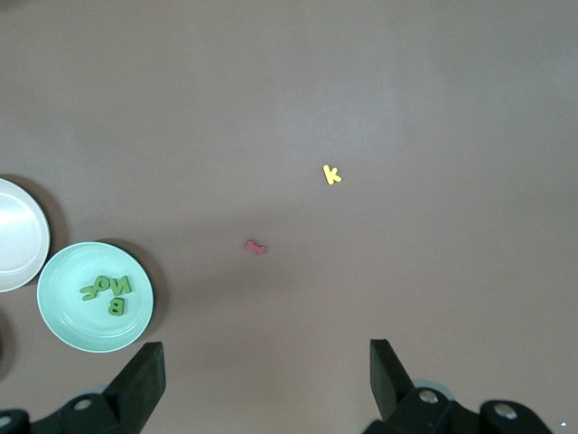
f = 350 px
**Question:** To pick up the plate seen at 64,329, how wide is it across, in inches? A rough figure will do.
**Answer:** It's about 8 in across.

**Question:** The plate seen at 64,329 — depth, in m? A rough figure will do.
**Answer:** The camera is 0.61 m from the plate seen at 64,329.

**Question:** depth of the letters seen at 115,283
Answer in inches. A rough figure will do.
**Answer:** The letters seen at 115,283 sits about 24 in away.

